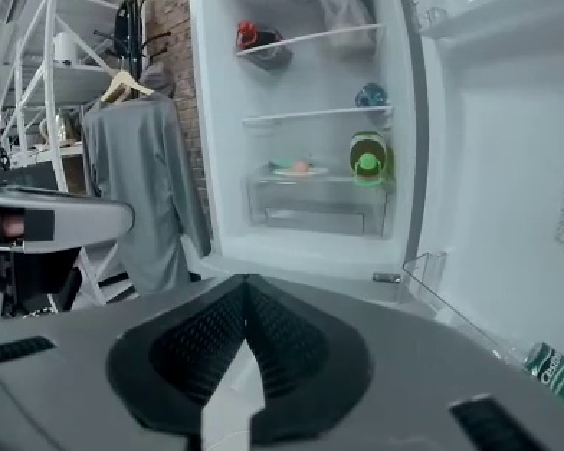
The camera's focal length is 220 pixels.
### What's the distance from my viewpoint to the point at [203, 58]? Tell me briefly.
The point at [203, 58] has a depth from the camera of 0.385 meters.

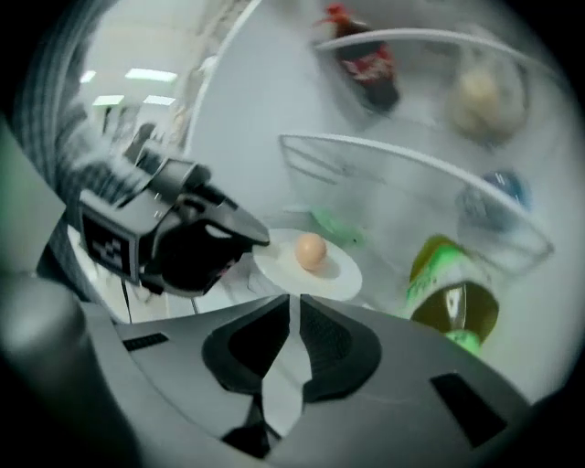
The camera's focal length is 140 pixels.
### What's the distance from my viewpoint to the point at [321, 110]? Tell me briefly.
The point at [321, 110] has a depth from the camera of 0.248 meters.

